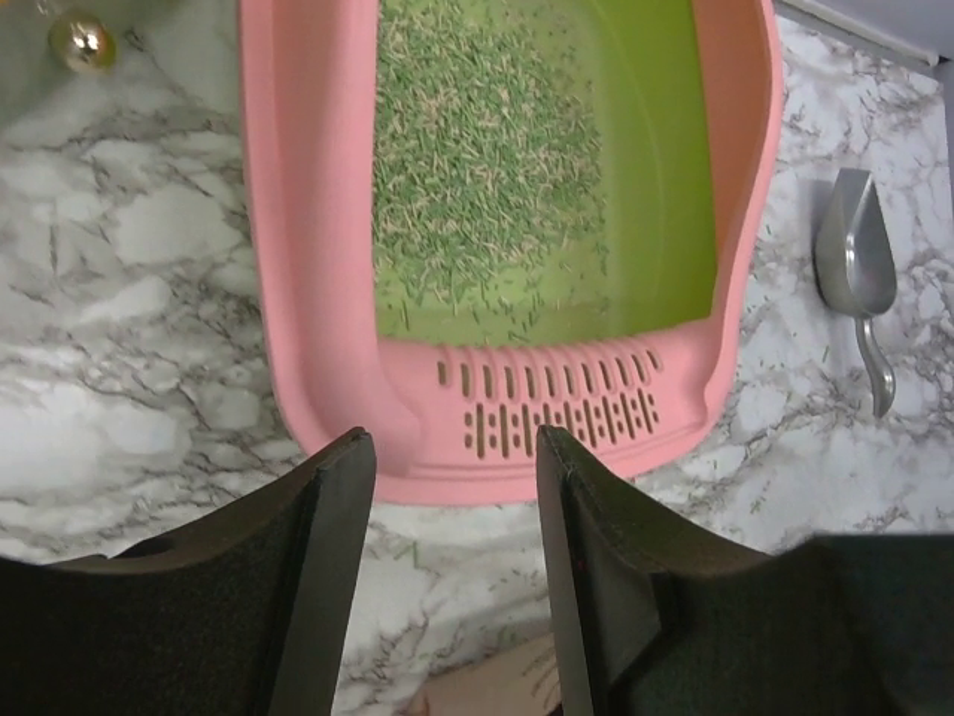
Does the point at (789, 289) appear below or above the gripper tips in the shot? In the shot, the point at (789, 289) is above the gripper tips.
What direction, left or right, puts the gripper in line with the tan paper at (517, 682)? From what I can see, right.
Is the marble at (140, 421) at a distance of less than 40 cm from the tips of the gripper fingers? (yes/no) yes
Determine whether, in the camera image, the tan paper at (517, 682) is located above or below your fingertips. The tan paper at (517, 682) appears below the fingertips in the camera image.
